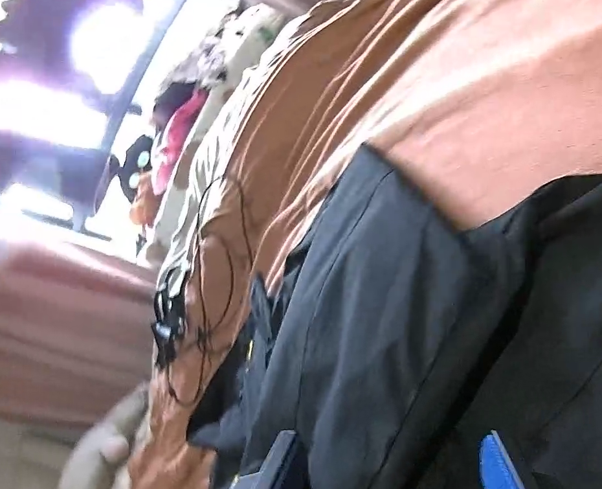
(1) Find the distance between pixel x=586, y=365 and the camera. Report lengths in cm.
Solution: Around 10.0 centimetres.
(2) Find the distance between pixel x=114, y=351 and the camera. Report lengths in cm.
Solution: Around 140.7 centimetres.
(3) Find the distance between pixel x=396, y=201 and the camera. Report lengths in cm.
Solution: Around 21.9 centimetres.
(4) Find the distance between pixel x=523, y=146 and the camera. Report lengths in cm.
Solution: Around 16.9 centimetres.
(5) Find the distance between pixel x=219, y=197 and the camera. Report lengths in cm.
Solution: Around 62.3 centimetres.
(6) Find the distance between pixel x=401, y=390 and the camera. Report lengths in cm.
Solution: Around 15.8 centimetres.
